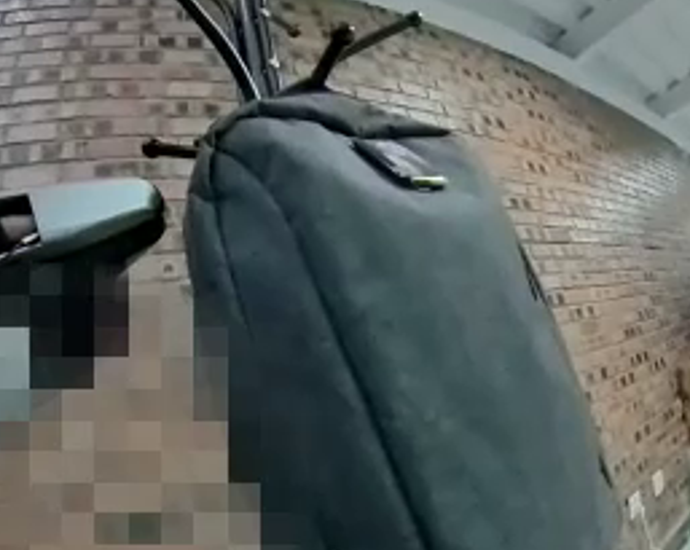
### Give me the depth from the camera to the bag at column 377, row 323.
~0.18 m

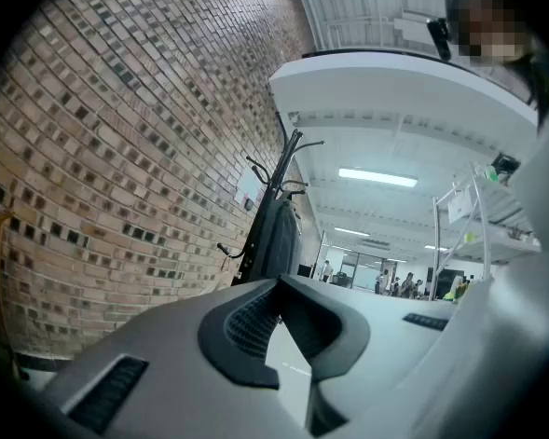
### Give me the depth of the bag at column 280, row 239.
~0.40 m

